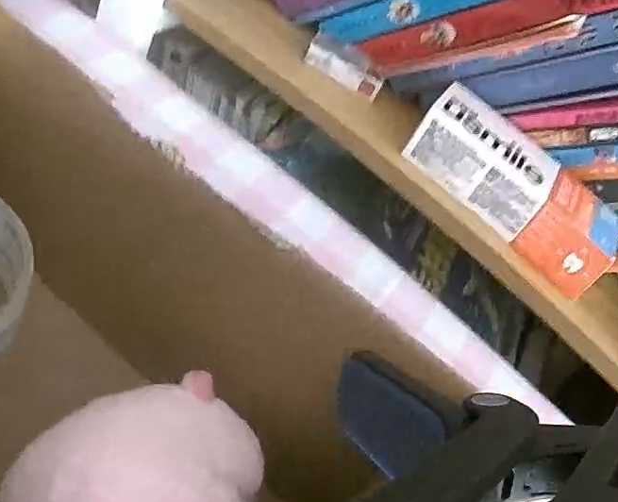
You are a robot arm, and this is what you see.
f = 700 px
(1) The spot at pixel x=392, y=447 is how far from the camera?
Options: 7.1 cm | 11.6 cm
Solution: 11.6 cm
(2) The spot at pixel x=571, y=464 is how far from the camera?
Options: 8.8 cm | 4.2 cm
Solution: 8.8 cm
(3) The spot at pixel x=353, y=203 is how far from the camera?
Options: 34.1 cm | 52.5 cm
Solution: 52.5 cm
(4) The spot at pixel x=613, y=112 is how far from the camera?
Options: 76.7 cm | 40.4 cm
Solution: 40.4 cm
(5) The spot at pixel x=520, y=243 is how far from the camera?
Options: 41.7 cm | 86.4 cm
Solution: 41.7 cm
